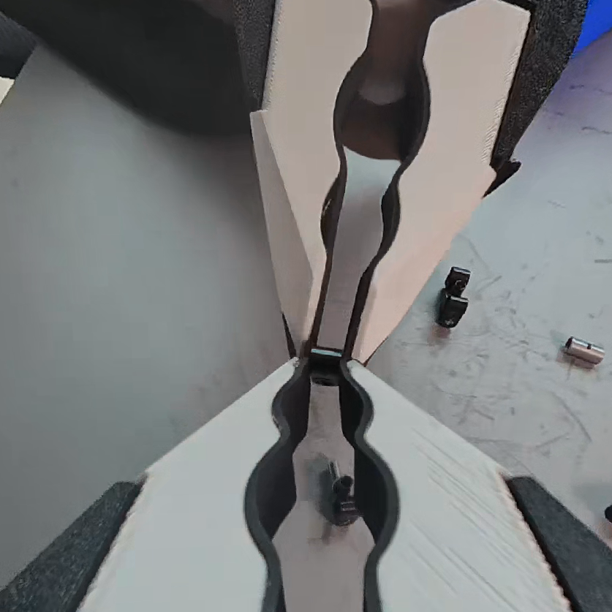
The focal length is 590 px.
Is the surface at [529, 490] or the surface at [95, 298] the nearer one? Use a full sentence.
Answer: Between the surface at [95, 298] and the surface at [529, 490], the nearer to the camera turns out to be the surface at [529, 490].
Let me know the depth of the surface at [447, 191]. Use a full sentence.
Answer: In camera coordinates, the surface at [447, 191] has a depth of 160 mm.
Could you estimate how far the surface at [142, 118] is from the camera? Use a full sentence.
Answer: The surface at [142, 118] sits 311 mm from the camera.
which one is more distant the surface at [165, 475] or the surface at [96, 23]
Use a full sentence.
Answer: Out of the surface at [165, 475] and the surface at [96, 23], the one further from the camera is the surface at [96, 23].
